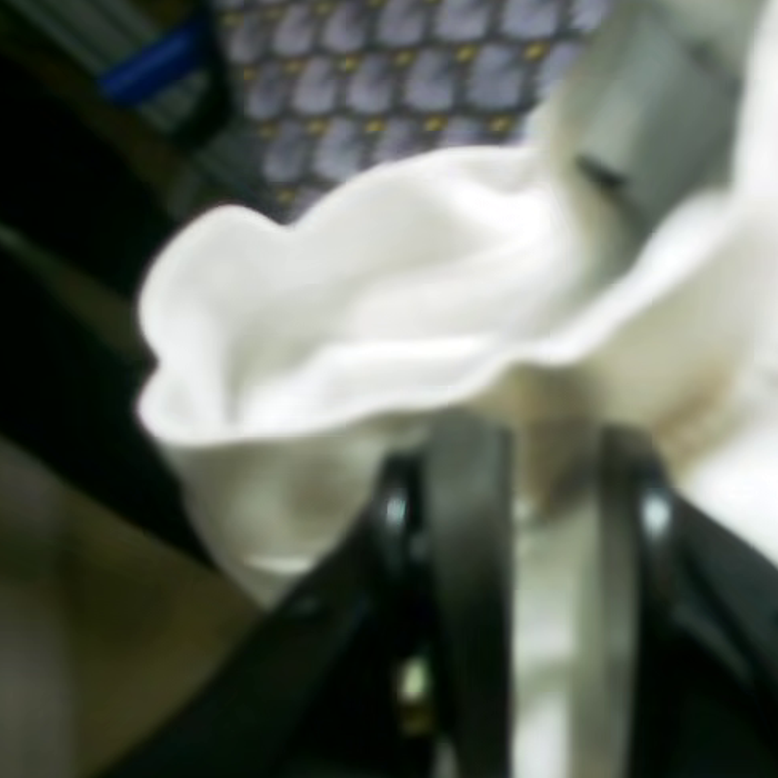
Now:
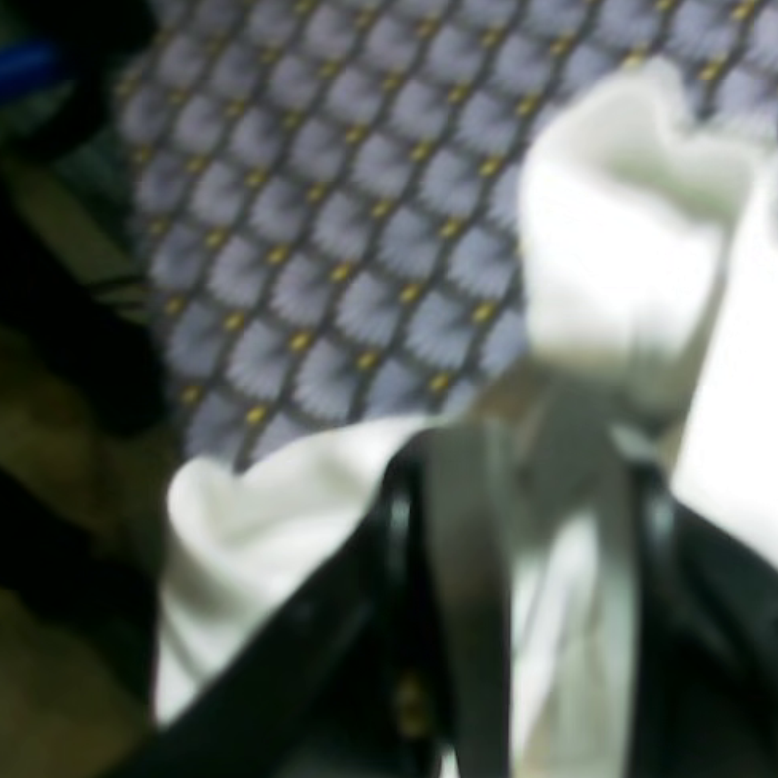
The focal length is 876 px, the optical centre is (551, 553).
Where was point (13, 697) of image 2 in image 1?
hidden
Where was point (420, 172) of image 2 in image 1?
out of view
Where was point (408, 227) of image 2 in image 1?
out of view
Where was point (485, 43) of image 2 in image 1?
out of view
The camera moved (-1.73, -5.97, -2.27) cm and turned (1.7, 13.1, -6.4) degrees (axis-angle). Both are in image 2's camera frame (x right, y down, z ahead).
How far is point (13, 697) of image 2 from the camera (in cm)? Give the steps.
Same point in image 1: hidden, so can't triangulate
Depth: about 115.9 cm
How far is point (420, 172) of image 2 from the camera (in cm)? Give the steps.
Same point in image 1: out of view, so can't triangulate
Depth: about 28.7 cm
